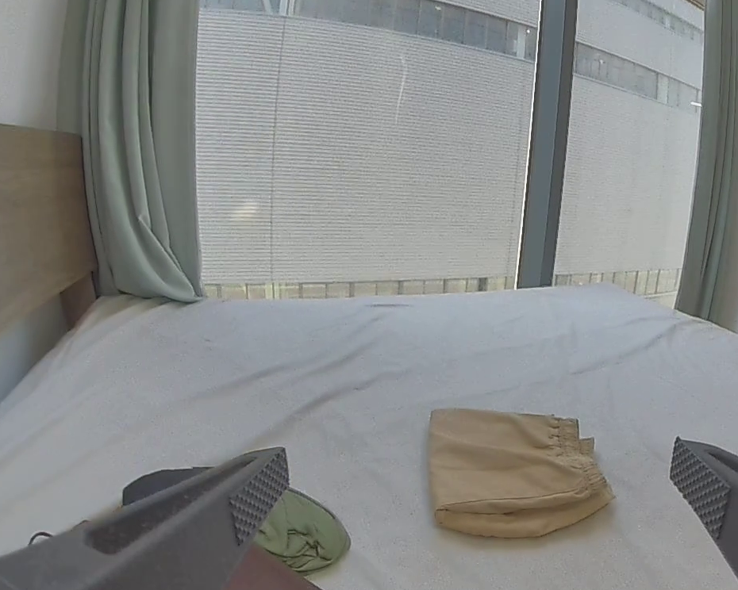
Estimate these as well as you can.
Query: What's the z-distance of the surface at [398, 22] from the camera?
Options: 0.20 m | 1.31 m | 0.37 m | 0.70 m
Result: 1.31 m
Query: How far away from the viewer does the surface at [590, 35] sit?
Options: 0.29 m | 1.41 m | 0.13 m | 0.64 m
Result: 1.41 m
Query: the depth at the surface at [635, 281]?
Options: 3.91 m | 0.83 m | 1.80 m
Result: 1.80 m
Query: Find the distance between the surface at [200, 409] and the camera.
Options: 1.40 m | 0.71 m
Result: 0.71 m
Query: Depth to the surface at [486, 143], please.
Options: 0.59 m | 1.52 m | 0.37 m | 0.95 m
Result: 1.52 m
